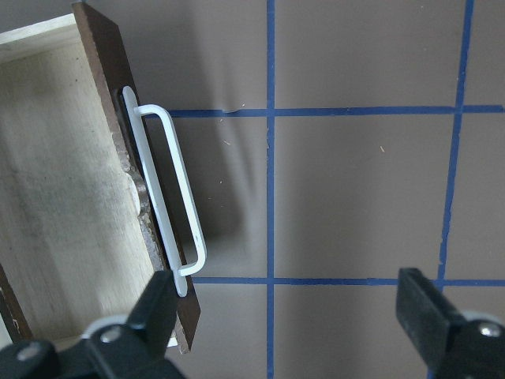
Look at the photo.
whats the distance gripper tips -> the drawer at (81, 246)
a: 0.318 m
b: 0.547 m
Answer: a
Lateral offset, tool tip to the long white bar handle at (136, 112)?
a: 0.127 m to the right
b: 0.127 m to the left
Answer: b
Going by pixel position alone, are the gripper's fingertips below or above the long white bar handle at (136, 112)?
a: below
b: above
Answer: a
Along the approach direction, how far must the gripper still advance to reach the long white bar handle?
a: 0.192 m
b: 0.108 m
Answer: a
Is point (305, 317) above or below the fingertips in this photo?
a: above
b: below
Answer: b
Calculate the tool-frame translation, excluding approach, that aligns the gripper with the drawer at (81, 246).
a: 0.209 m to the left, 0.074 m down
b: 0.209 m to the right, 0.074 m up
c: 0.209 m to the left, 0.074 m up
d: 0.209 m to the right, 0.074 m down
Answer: a
